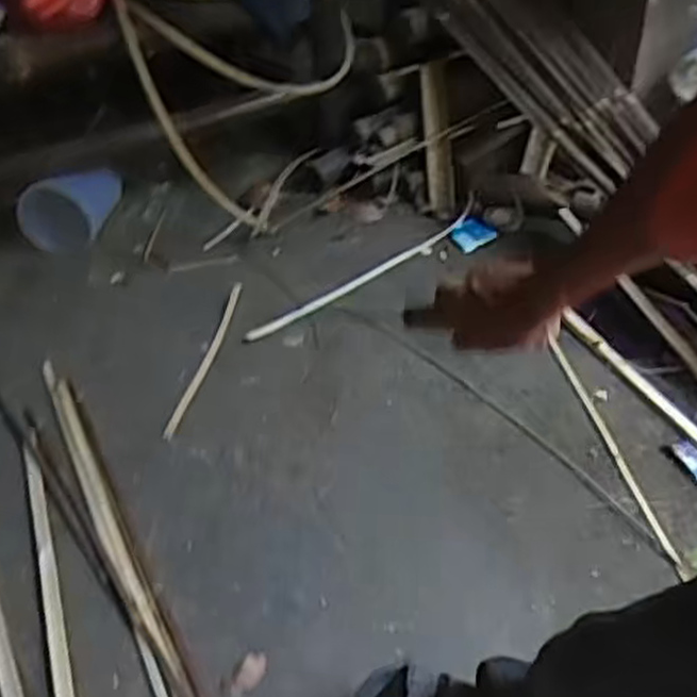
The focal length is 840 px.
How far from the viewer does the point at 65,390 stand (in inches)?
59.15

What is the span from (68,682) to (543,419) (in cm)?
84.9

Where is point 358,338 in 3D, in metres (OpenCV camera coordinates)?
(0.018, -0.018, 1.588)

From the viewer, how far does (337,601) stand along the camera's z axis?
3.914 feet

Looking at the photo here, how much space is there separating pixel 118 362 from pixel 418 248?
657 millimetres

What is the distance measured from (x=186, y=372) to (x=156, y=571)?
43.6cm

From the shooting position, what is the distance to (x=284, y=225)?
5.931 ft

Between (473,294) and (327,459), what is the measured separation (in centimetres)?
83.3

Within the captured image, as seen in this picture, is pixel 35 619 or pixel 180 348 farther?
pixel 180 348

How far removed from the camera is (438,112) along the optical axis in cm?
178.1

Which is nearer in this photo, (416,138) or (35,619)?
(35,619)

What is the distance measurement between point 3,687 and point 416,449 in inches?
27.71

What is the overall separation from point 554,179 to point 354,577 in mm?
1018

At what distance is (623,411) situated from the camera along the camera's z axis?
1.45 metres

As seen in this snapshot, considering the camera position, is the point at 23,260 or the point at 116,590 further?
the point at 23,260

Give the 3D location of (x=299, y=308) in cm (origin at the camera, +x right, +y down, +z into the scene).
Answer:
(-9.6, -7.9, 165.2)

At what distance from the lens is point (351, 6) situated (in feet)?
6.14

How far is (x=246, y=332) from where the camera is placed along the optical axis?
5.203 ft

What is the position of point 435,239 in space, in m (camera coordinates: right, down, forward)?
(0.183, -0.227, 1.769)

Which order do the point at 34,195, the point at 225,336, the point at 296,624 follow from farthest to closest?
the point at 34,195 > the point at 225,336 > the point at 296,624

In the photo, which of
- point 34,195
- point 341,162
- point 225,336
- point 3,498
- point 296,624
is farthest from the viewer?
point 341,162

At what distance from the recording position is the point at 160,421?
5.017 ft

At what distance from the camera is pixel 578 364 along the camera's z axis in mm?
1534
